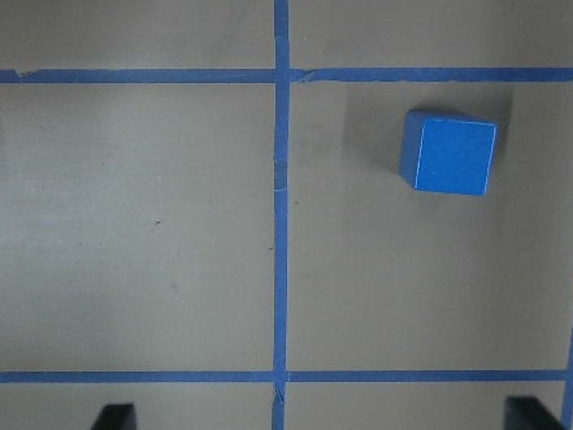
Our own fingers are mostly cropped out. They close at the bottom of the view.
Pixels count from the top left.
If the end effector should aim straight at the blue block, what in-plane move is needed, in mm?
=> Right 102 mm, up 63 mm
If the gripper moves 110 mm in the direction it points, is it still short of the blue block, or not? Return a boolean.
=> True
